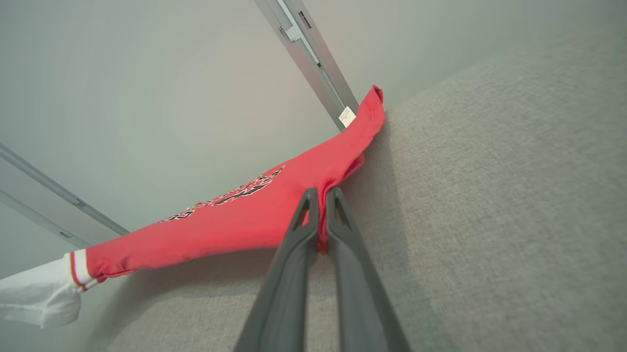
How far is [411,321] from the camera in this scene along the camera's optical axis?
0.349 ft

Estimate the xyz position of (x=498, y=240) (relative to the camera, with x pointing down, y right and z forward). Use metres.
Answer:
(0.031, 0.087, 0.109)

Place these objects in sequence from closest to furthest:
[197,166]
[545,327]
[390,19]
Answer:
[545,327], [390,19], [197,166]

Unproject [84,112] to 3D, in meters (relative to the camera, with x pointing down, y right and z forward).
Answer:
(-0.157, -0.575, 0.580)

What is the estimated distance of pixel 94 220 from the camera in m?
0.873

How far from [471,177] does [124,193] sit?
0.954 meters

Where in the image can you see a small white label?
[347, 116]

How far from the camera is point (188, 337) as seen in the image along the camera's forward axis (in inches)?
7.13

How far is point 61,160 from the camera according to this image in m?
0.697

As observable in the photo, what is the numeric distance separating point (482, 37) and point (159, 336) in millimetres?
631

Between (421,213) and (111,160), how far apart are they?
84.4 centimetres

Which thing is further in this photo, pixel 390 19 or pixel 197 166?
pixel 197 166

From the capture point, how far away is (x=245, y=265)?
0.676ft

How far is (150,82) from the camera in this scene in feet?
1.703

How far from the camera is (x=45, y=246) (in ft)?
2.388

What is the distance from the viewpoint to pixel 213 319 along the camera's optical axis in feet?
0.591

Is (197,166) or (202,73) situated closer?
(202,73)
